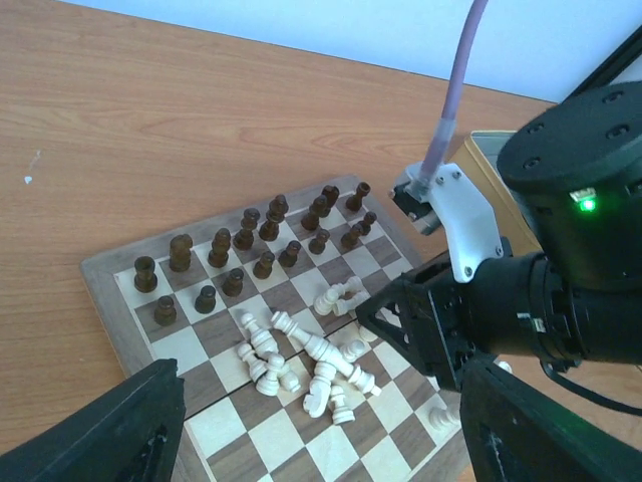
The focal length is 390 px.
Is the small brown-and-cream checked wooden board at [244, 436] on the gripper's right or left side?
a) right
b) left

b) left

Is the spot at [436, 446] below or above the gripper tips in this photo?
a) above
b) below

b) below

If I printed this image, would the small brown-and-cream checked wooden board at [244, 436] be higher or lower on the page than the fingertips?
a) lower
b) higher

a) lower

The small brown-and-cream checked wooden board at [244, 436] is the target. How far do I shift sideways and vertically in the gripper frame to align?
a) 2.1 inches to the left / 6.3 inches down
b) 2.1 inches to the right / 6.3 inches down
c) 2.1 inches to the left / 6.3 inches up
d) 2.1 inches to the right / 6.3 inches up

a) 2.1 inches to the left / 6.3 inches down

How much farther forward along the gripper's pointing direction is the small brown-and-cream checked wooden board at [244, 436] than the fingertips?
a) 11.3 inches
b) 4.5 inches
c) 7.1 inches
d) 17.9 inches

b) 4.5 inches

